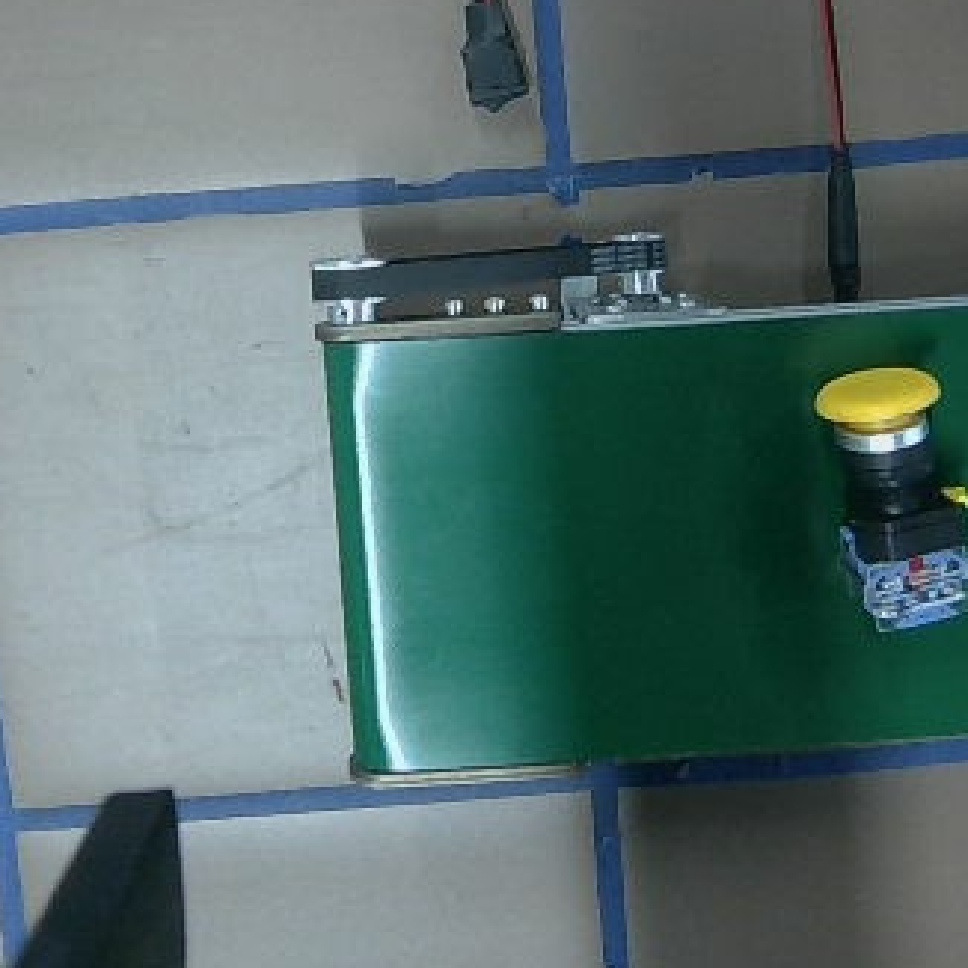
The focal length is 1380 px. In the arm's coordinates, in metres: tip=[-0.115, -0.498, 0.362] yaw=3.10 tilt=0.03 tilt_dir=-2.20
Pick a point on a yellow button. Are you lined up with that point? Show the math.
Yellow button: at (868, 402)
Going straight down, the gripper lands at: (511, 416)
Error right in the picture ≈ 0.115 m
Error up in the picture ≈ 0.004 m
Picture right, in the arm's axes = (cos(yaw), sin(yaw)) = (cos(3.10), sin(3.10)) = (-0.999, 0.042)
Picture up, in the arm's axes = (-sin(yaw), cos(yaw)) = (-0.042, -0.999)
Move = error right × picture right + error up × picture up = 0.115 × (-0.999, 0.042) + 0.004 × (-0.042, -0.999) = (-0.115, 0.001) m
New position = tip + move = (-0.115, -0.498) + (-0.115, 0.001) = (-0.230, -0.497) m
Length of the move = √((-0.115)² + 0.001²) = 0.115 m
Lined up (within 0.02 m)? 0.115 ≥ 0.02, so no
